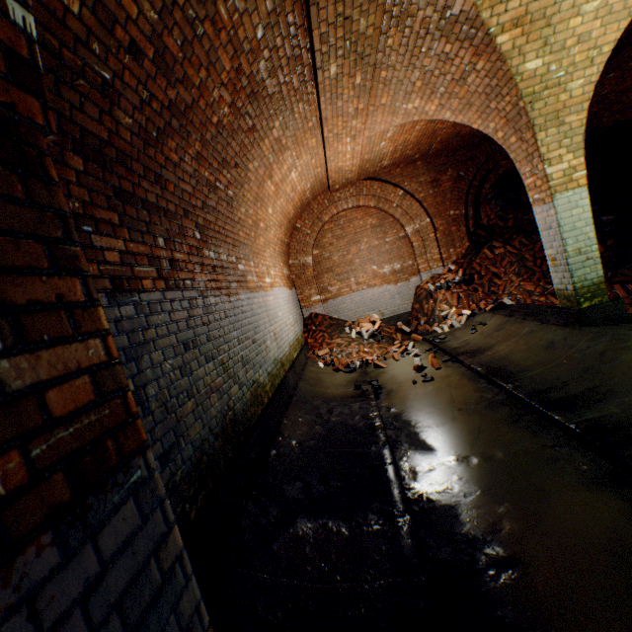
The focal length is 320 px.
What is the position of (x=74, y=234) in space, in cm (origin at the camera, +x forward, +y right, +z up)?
(96, -74, 25)

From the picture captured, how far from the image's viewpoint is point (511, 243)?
324 inches

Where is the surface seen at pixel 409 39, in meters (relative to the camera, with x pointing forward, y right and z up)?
(4.02, 1.19, 3.51)

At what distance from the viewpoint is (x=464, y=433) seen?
141 inches

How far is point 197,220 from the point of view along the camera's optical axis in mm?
3496

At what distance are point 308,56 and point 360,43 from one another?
0.65 m

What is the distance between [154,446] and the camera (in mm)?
2031

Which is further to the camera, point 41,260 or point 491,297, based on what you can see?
point 491,297

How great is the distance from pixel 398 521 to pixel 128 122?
363 centimetres

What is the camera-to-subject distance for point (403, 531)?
2326 millimetres

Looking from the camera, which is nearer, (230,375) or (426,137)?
(230,375)

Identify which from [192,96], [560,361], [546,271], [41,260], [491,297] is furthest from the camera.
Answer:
[491,297]

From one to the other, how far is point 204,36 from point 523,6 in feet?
11.4

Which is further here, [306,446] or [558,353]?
[558,353]

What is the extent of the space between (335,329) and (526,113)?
627 cm

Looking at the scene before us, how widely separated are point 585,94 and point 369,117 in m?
3.17

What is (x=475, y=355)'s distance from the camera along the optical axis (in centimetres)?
561

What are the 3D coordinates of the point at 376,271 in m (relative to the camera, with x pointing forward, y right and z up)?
(10.13, 1.95, 1.44)

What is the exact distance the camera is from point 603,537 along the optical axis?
6.56 ft

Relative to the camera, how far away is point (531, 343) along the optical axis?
4.94 m

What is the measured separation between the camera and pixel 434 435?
369 centimetres

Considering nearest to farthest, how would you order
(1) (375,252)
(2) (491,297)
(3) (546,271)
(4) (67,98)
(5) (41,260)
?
1. (5) (41,260)
2. (4) (67,98)
3. (3) (546,271)
4. (2) (491,297)
5. (1) (375,252)

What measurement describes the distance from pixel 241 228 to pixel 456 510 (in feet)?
14.9
